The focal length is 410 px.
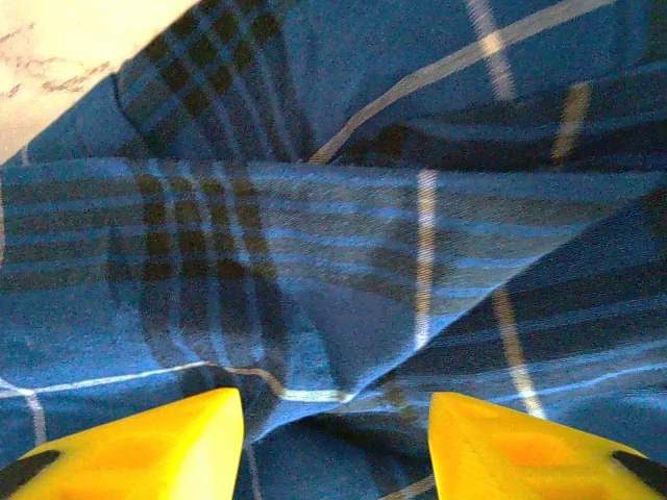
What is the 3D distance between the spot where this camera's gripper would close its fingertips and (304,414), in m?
0.036

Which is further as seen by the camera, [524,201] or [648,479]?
[524,201]

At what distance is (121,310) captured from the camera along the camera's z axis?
0.389ft

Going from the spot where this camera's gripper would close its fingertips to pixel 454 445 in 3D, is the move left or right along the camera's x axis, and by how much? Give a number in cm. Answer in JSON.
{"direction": "right", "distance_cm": 2.2}

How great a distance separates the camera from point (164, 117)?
0.120 metres

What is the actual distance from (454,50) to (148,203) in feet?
0.299

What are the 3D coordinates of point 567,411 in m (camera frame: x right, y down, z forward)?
(0.067, 0.045, 0.116)

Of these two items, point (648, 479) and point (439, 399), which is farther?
point (439, 399)

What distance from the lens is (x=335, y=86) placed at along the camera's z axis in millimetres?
94

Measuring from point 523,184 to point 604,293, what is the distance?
39 mm

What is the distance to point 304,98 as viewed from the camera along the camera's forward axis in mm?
99

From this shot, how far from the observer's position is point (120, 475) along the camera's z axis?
0.058 m

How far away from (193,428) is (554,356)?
0.089 metres

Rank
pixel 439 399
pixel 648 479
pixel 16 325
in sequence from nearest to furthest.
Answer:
pixel 648 479 < pixel 439 399 < pixel 16 325

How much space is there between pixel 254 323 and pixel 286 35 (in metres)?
0.078

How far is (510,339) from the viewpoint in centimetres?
10.8

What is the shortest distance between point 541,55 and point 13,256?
0.147 m

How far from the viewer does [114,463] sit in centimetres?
6.3

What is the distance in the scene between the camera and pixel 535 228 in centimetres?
8.8

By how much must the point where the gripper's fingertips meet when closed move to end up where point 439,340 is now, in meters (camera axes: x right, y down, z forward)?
(0.029, -0.012, 0.022)

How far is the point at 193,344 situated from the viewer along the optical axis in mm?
120

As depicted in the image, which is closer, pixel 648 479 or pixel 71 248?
pixel 648 479

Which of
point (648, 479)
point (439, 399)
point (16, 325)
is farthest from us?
point (16, 325)

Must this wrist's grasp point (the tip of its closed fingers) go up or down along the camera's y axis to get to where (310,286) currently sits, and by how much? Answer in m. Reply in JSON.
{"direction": "up", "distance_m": 0.026}

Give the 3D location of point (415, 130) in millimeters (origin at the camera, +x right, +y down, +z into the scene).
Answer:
(18, -27, 90)

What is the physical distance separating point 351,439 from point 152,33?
0.508 ft

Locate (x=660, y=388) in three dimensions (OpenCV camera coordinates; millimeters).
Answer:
(86, 35, 107)
